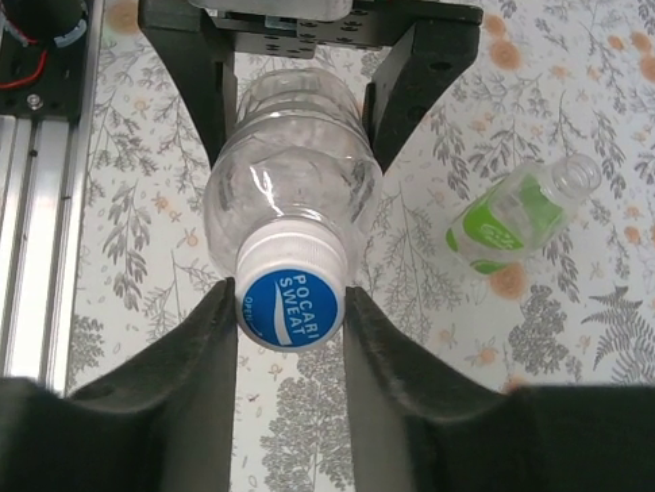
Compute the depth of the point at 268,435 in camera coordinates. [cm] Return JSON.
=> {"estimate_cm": 41.0}
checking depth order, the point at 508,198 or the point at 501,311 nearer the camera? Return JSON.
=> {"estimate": "point at 508,198"}
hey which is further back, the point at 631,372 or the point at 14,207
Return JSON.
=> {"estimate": "point at 631,372"}
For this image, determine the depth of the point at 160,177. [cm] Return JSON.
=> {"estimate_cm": 45.1}
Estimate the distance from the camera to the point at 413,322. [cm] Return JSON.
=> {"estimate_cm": 47.0}
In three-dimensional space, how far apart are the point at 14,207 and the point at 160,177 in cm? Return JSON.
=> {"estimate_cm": 11.7}
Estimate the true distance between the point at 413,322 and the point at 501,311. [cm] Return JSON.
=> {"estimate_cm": 8.9}
